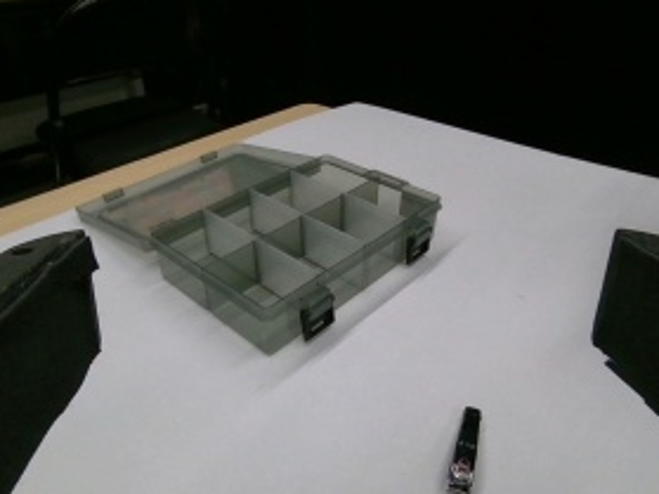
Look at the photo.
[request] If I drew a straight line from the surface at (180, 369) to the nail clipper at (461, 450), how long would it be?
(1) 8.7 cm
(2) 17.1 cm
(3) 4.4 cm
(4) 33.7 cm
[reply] 2
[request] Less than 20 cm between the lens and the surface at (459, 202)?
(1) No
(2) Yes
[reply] 1
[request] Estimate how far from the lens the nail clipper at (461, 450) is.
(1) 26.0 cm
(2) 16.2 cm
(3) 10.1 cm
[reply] 1
